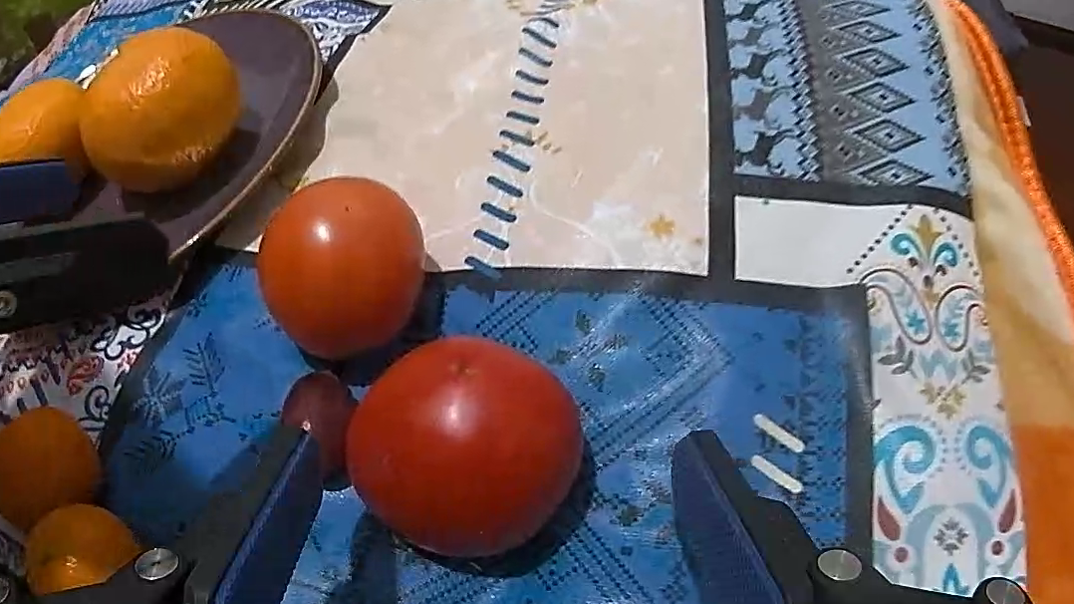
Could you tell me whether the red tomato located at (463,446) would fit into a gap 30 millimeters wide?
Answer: No
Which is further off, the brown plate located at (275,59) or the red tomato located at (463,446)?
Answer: brown plate
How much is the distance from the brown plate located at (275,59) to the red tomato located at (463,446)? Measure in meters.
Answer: 0.217
